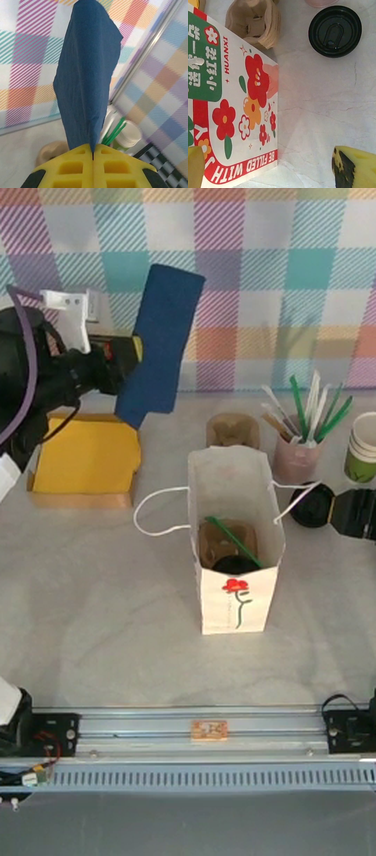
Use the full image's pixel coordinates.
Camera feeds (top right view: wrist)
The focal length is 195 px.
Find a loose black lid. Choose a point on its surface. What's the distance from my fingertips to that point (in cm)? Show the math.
Where the fingertips would meet: pixel (267, 156), depth ≈ 9.3 cm
Loose black lid: pixel (335, 30), depth ≈ 35.8 cm
Forward = object depth - fingertip depth = 35.8 - 9.3 = 26.5 cm
Right of the fingertips ≈ 13.0 cm
Down from the fingertips ≈ -13.2 cm
Distance = sqrt(forward^2 + right^2 + down^2) = sqrt(26.5^2 + 13.0^2 + (-13.2)^2) = 32.3 cm
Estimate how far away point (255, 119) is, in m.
0.299
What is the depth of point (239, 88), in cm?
26.5
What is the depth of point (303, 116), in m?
0.379
